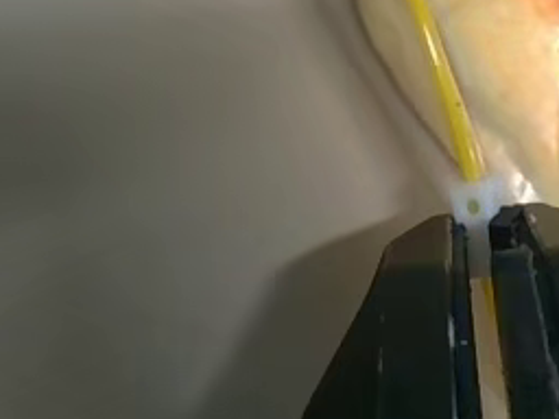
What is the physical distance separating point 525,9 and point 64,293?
63 millimetres

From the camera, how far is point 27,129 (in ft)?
0.300

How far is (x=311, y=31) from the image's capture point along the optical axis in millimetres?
120

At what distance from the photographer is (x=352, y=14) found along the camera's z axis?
126 mm

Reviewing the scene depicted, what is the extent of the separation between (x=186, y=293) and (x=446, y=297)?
0.028 meters

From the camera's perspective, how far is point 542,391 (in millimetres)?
69

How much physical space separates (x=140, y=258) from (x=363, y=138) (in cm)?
3.9

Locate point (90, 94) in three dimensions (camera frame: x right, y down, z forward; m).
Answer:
(-0.020, -0.013, 0.097)

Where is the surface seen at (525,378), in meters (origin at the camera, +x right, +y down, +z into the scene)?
(0.020, 0.014, 0.071)

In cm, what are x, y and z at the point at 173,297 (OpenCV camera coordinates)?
(-1.1, 0.9, 9.2)

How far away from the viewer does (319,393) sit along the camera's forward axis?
7.5 centimetres

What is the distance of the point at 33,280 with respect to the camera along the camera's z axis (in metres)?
0.086

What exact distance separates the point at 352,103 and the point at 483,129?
19 mm

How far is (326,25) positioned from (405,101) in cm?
1.6

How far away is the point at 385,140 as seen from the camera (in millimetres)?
113

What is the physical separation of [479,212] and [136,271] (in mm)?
40

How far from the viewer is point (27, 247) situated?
3.41 inches

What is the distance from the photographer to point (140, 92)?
100 mm
